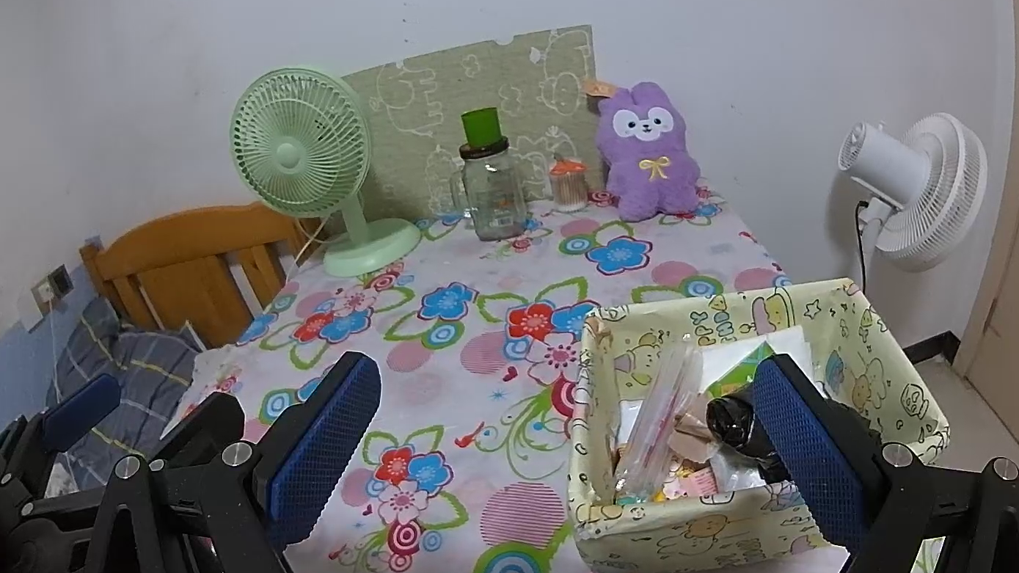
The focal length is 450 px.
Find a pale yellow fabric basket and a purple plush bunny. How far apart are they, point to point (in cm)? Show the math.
Pale yellow fabric basket: pixel (860, 362), depth ≈ 24.1 cm
Purple plush bunny: pixel (640, 130), depth ≈ 64.2 cm
Gap across the image ≈ 24.5 cm
Depth gap = 64.2 − 24.1 = 40.1 cm
Straight-line distance = √(gap across the image² + depth gap²) = √(24.5² + 40.1²) = 47.0 cm
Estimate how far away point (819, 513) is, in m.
0.068
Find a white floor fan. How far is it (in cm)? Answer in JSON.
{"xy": [926, 177], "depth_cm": 56.9}
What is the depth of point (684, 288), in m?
0.474
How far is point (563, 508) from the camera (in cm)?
26.2
